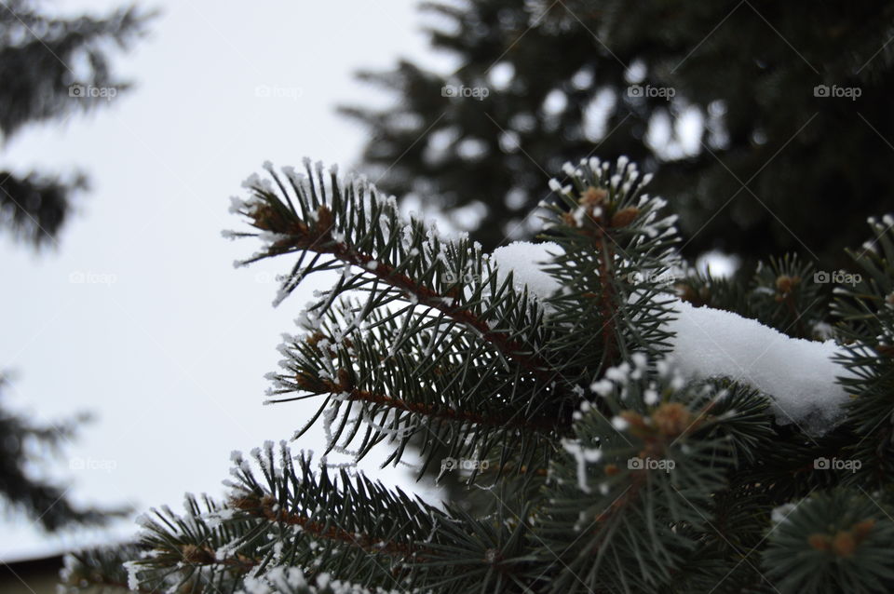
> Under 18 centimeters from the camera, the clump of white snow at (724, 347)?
no
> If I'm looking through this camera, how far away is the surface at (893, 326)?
The image puts the surface at (893, 326) at a depth of 36.5 centimeters.
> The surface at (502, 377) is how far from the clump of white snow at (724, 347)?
distance from the clump of white snow at (724, 347) to the surface at (502, 377) is roughly 9.9 centimeters
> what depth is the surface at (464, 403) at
The camera's distance to the surface at (464, 403) comes out to 40.6 centimeters.
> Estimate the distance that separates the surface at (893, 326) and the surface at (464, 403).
In the real scene, the surface at (893, 326) and the surface at (464, 403) are separated by 17.9 centimeters, point to point.
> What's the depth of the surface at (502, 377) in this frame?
Relative to the camera, the surface at (502, 377) sits at a depth of 40.9 centimeters.
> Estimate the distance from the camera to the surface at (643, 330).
The distance between the lens and the surface at (643, 330) is 38.9 centimeters.
